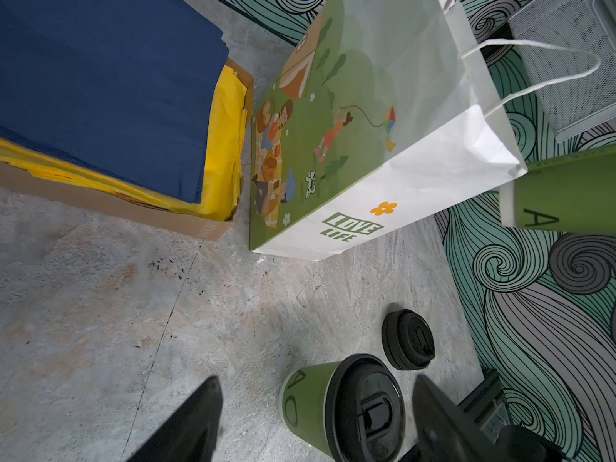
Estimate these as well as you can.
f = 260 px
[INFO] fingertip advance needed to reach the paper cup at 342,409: 0.07 metres.
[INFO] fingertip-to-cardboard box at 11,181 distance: 0.27 metres.
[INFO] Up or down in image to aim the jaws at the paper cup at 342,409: Down.
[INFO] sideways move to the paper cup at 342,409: Right: 0.02 metres.
